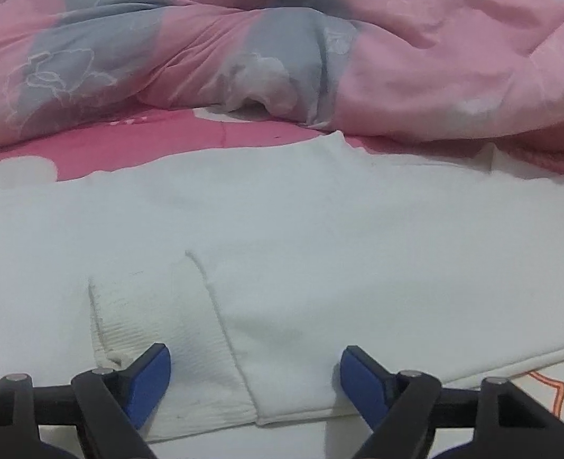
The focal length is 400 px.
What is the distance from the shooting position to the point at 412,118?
0.35m

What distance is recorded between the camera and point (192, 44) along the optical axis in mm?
408

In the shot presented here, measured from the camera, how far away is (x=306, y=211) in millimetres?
242

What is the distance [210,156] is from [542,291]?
24.8 cm

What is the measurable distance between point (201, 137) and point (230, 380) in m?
0.27

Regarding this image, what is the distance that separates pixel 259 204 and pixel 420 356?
131mm

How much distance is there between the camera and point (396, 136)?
369mm

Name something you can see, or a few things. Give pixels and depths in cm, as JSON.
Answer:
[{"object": "white sweatshirt", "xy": [304, 228], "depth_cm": 22.6}]

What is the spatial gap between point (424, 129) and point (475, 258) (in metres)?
0.17

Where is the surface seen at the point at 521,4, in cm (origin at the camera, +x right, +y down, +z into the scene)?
(31.2, -29.5, 37.8)

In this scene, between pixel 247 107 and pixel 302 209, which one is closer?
pixel 302 209

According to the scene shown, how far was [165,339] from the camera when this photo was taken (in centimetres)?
14.9

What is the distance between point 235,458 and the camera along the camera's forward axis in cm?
12.5

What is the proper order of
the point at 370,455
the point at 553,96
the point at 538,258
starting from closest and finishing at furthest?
the point at 370,455 < the point at 538,258 < the point at 553,96

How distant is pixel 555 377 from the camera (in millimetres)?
162

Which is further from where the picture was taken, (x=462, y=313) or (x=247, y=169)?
(x=247, y=169)

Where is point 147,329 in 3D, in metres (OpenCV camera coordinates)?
(-0.055, 0.041, 0.152)

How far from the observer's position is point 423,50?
1.288 feet
